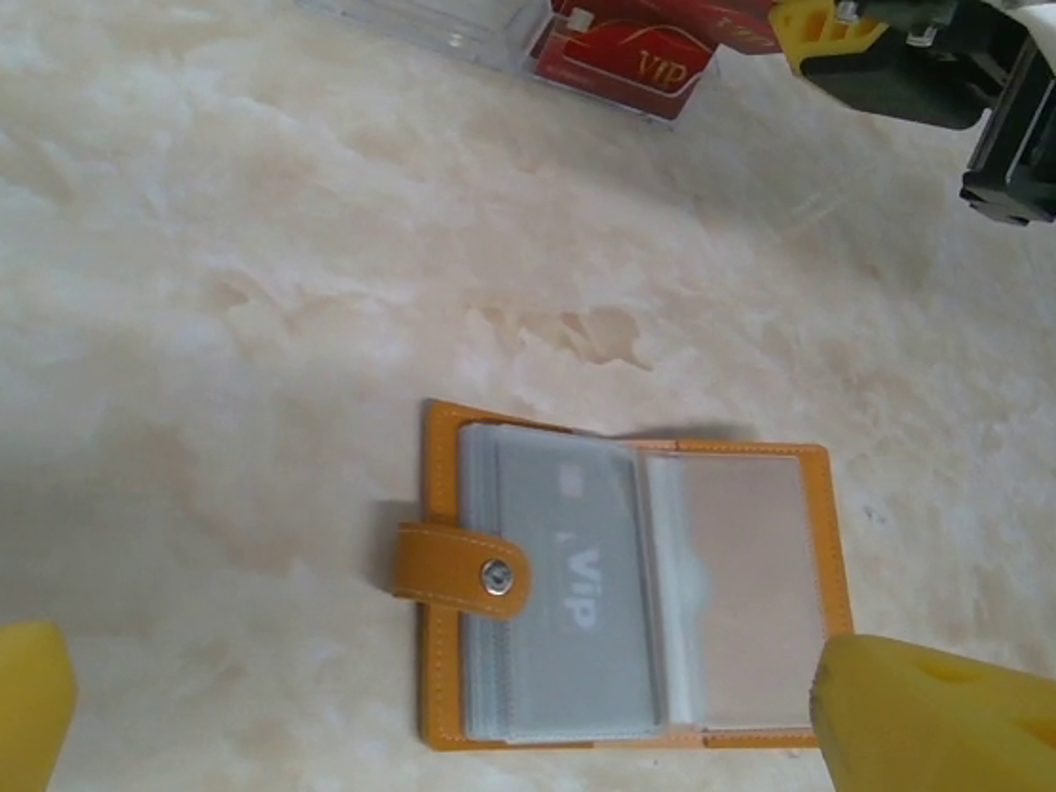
Compute the real length of the strap at 447,566. (Unit: cm) Number only.
3.7
width check, the card holder at 735,591 vs 4 centimeters: is it wider
Write 1 for yes and 0 for no.
1
Looking at the strap at 447,566, how wide is it? (Unit: cm) Number only.
2.0
In this picture, how far from the camera is the shiny round metal snap at 494,576? (Unit: cm) Number only.
20.4
